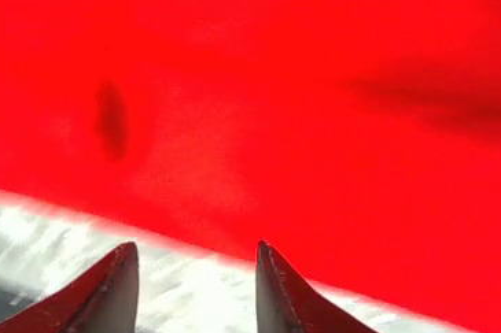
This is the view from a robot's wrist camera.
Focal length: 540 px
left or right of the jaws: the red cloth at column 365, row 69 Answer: Right
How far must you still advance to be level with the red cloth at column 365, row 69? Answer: 7.3 cm
